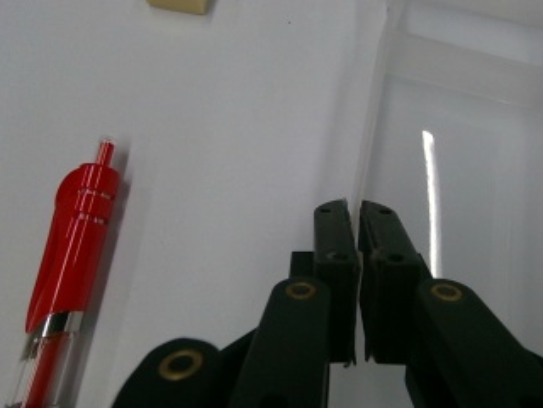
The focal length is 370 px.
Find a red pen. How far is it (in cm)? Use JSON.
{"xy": [89, 184], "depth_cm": 11.1}
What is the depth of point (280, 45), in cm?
14.3
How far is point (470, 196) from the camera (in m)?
0.128
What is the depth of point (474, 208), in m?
0.127
